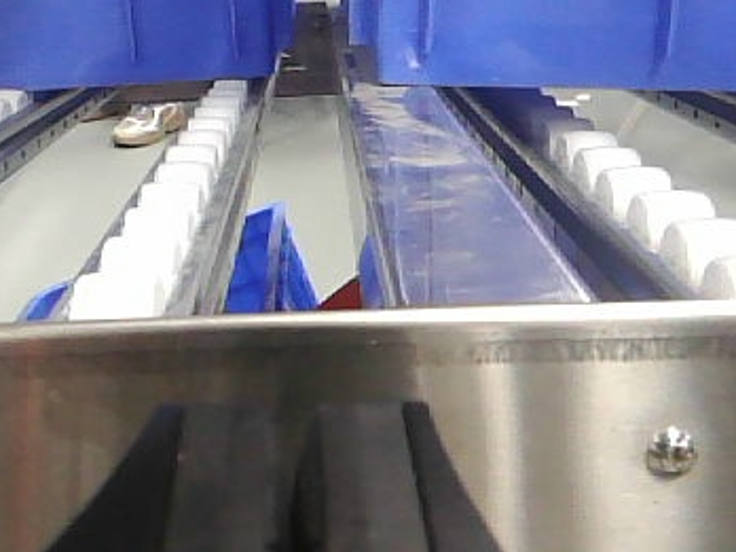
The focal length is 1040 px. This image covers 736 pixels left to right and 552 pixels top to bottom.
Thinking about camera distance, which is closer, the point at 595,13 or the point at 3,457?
the point at 3,457

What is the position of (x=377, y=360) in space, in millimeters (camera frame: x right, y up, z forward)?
(2, -16, 200)

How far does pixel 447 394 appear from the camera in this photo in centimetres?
20.3

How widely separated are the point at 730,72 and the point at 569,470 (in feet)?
1.048

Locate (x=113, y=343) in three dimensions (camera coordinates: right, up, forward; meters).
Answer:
(-0.048, -0.013, 0.195)

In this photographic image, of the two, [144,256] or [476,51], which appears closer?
[144,256]

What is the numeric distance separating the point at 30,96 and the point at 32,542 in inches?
21.00

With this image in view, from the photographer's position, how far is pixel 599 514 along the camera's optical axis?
0.207 meters

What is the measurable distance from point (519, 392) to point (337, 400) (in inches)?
1.33

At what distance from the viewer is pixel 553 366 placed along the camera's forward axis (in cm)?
20.2

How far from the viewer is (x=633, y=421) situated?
0.204m

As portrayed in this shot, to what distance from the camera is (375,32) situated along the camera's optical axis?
49.2 centimetres

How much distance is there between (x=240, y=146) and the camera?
1.727 feet

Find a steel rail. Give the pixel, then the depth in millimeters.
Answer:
[722,430], 205 millimeters

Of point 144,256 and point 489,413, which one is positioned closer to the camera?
point 489,413

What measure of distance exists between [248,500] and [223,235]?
297 millimetres

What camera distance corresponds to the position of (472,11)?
1.545 ft

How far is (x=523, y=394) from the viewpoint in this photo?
20.3 centimetres
